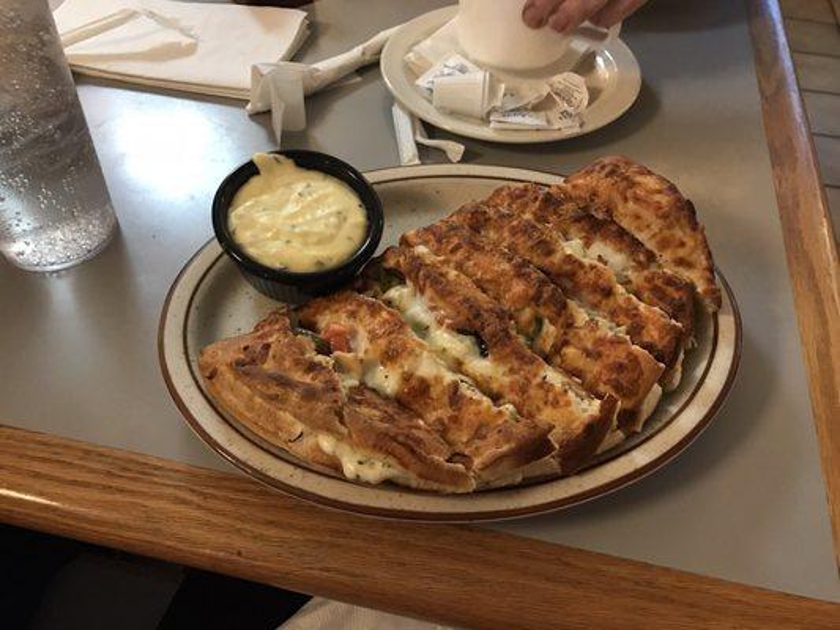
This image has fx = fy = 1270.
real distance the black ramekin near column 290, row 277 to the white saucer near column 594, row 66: 32.6 cm
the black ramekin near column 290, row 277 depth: 62.3 cm
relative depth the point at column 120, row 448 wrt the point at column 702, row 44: -31.0 cm
